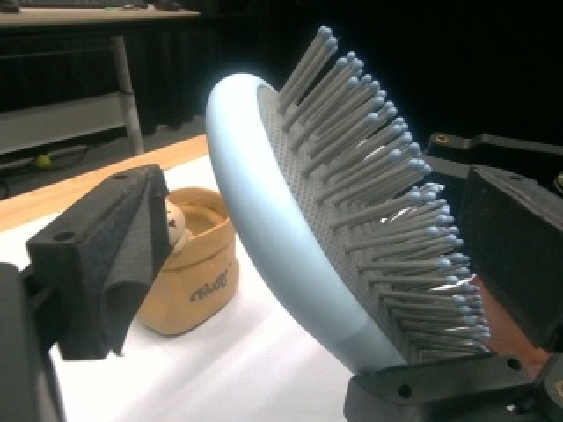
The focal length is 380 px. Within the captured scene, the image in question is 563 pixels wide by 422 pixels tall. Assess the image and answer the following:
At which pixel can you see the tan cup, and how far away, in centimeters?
(194, 282), 25.5 centimeters

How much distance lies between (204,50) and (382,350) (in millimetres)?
2440

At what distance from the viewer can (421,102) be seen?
4.067 feet

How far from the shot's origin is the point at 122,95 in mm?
1691

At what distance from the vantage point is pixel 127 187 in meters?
0.100

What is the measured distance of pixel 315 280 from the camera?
0.213ft

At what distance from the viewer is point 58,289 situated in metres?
0.080

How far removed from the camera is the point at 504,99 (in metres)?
1.060

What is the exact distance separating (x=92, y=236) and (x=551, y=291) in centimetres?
10.4

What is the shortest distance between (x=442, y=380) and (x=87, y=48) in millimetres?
1842

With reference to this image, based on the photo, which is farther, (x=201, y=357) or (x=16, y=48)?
(x=16, y=48)

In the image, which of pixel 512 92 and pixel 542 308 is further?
pixel 512 92

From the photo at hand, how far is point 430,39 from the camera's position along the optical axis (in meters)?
1.150

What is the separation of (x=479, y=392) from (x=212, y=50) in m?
2.476

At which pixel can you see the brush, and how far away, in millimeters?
(275,229), 64 millimeters

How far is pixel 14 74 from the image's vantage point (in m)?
1.440

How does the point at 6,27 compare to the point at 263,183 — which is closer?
the point at 263,183

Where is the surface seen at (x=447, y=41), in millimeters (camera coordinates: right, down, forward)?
(497, -506, 1115)

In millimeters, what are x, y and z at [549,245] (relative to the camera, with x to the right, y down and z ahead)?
(64, 8, 88)
